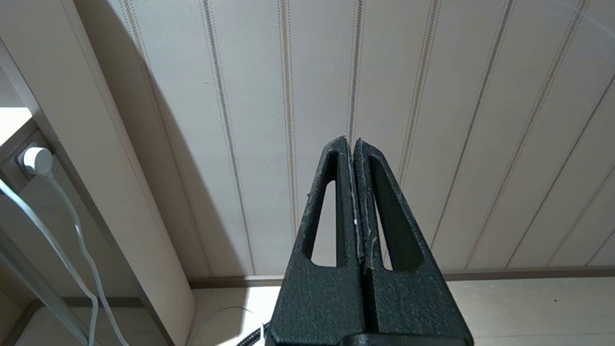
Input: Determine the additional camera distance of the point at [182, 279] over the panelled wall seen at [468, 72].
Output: approx. 405 millimeters
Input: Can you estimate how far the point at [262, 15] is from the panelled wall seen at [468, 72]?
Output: approx. 349 millimeters
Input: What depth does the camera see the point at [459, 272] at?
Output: approx. 1003 millimeters
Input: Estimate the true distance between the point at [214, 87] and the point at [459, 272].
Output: approx. 776 millimeters
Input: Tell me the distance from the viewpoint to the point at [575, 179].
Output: approx. 746 millimeters
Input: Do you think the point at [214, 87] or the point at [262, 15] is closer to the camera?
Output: the point at [262, 15]
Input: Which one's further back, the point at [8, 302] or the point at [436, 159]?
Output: the point at [8, 302]
